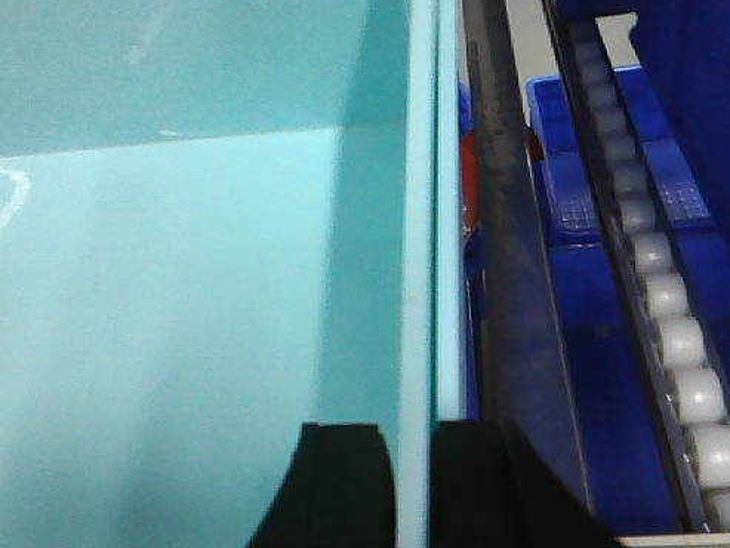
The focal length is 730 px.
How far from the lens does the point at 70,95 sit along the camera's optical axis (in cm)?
23.2

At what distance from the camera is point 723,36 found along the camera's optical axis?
0.428 m

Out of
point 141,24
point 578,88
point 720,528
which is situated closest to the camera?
point 141,24

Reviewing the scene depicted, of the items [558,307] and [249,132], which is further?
[558,307]

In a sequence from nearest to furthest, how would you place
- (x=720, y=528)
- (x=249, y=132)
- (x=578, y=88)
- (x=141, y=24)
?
1. (x=141, y=24)
2. (x=249, y=132)
3. (x=720, y=528)
4. (x=578, y=88)

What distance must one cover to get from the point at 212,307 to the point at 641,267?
322 mm

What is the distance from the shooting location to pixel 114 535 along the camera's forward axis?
0.219m

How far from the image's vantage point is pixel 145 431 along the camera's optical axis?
0.220m

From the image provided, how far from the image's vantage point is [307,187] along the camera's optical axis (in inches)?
9.29

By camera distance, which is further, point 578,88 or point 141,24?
point 578,88

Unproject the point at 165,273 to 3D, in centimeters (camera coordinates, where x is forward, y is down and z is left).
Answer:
(23.1, 0.0, 6.2)

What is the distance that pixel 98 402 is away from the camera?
0.224 metres

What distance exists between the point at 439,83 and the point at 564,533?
0.387 ft

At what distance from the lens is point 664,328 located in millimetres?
422

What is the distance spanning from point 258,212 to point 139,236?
0.038 meters

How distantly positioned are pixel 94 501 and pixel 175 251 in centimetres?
7.8

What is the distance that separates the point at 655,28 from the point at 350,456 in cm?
54.8

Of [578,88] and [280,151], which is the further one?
[578,88]

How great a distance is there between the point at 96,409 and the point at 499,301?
226 mm

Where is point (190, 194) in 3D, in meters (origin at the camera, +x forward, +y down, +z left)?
(0.239, -0.026, 0.056)

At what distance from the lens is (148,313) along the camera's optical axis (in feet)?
0.748

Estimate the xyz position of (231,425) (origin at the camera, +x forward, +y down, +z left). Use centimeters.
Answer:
(21.7, 4.5, 3.9)

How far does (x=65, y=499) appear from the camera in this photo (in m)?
0.221
